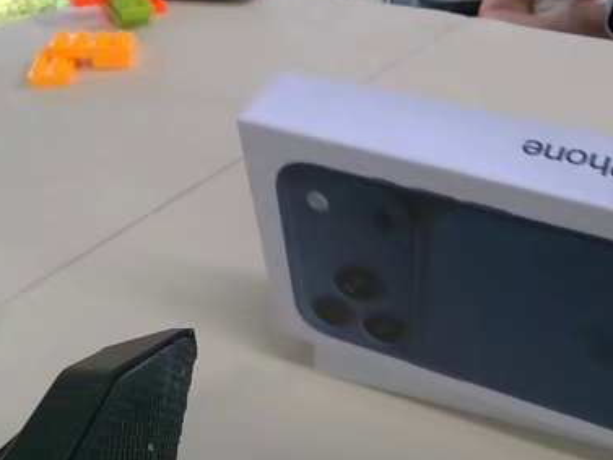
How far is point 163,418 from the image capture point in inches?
3.44

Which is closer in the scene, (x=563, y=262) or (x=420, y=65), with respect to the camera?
(x=563, y=262)

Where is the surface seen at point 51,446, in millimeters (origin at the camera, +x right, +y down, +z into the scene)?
(-26, 22, 65)

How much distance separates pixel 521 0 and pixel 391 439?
94.5 centimetres

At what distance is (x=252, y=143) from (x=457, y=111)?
55 millimetres

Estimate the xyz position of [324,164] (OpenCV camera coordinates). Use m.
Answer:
(0.005, -0.016, 0.171)

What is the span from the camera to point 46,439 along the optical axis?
66mm

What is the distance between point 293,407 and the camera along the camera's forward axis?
0.746 feet

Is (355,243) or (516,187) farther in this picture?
(355,243)

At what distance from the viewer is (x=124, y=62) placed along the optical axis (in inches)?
21.32

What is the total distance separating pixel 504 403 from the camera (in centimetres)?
19.8

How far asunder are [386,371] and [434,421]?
0.025 metres

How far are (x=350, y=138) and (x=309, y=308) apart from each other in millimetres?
68

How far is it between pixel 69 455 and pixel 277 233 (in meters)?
0.135

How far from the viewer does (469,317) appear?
0.593 ft

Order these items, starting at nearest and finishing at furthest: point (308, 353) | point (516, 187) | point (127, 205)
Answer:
point (516, 187) → point (308, 353) → point (127, 205)

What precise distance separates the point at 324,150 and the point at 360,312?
0.058m

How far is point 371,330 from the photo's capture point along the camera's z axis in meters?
0.204

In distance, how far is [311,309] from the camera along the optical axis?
0.211 m

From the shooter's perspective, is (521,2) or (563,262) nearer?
(563,262)

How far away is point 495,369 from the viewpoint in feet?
0.621

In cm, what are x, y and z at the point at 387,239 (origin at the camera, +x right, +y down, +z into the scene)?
(2.3, 0.3, 17.7)

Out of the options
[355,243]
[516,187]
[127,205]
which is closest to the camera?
[516,187]
